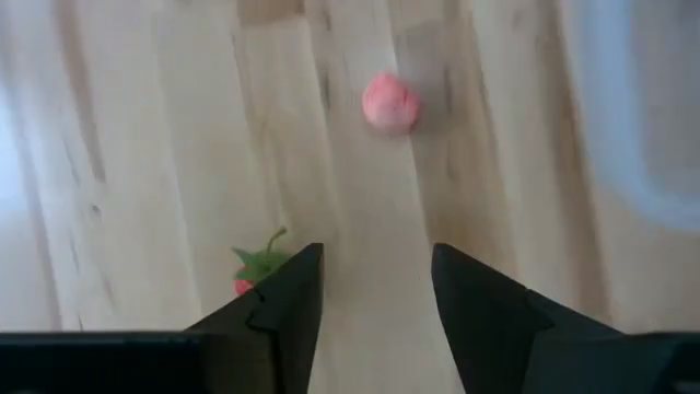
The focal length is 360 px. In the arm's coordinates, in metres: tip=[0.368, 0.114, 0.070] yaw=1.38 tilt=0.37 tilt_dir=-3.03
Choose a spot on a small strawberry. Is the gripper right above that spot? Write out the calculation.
Small strawberry: pixel (254, 271)
Where the gripper would land: (390, 235)
Error right in the image ≈ -0.077 m
Error up in the image ≈ -0.020 m
Image right, in the arm's axes = (cos(yaw), sin(yaw)) = (cos(1.38), sin(1.38)) = (0.190, 0.982)
Image up, in the arm's axes = (-sin(yaw), cos(yaw)) = (-0.982, 0.190)
Move = error right × image right + error up × image up = -0.077 × (0.190, 0.982) + (-0.020) × (-0.982, 0.190) = (0.005, -0.079) m
Target = tip + move = (0.368, 0.114) + (0.005, -0.079) = (0.373, 0.035) m
Length of the move = √(0.005² + (-0.079)²) = 0.079 m
Lined up (within 0.02 m)? 0.079 ≥ 0.02, so no
